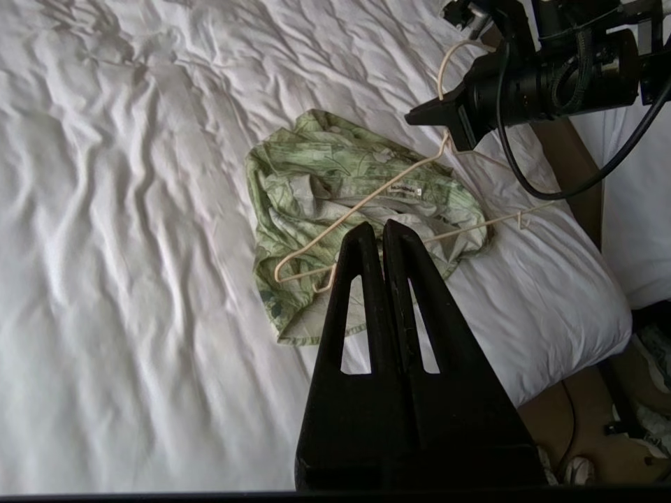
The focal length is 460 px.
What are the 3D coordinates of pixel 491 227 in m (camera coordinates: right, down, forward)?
(0.264, -0.041, 0.763)

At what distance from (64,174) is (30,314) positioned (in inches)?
7.16

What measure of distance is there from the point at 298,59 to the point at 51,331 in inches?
21.96

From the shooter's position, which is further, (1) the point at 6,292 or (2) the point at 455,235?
(2) the point at 455,235

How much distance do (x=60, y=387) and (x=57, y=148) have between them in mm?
302

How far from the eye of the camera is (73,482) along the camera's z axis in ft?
1.499

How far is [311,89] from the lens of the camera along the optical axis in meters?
0.753

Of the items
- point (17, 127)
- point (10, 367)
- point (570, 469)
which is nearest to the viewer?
point (10, 367)

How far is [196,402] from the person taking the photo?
1.717ft

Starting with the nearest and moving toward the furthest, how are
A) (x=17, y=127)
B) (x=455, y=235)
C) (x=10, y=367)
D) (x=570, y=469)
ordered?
(x=10, y=367) < (x=17, y=127) < (x=455, y=235) < (x=570, y=469)

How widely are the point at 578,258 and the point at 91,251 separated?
77.5 centimetres

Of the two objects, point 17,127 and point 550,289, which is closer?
point 17,127

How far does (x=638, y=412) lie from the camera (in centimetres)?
138.9

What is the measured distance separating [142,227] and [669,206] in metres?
1.258

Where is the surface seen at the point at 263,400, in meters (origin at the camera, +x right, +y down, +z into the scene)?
(-0.089, 0.183, 0.547)

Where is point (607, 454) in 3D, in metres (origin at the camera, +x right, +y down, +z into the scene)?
(0.830, 0.621, 1.349)

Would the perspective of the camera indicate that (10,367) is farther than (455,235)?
No

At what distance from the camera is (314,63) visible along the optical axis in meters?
0.775

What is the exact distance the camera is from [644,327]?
149.4 centimetres

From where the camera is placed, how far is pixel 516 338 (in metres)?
0.699

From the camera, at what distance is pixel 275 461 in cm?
52.6

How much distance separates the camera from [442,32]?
912mm

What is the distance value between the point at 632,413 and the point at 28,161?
165.2cm
